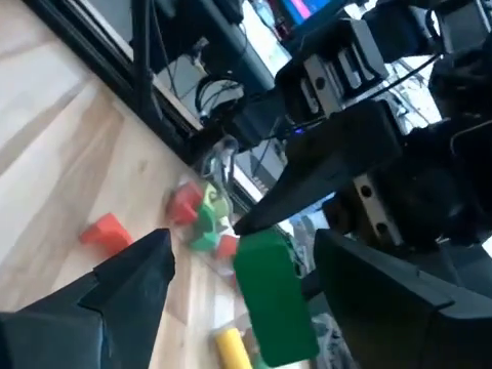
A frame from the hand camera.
Sweeping sideways from the photo's centre, which direction gets you to the red block located at 107,234 before you hit the edge, right or left? left
In the OpenGL convention, where the camera looks down the negative z axis, which object has a z value nearer to zero, the red block located at 107,234 or the green block located at 267,278? the green block
If the green block located at 267,278 started tipping sideways toward the red block located at 107,234, which side of the green block located at 267,278, right or left as the camera sees it, would need a brace? left
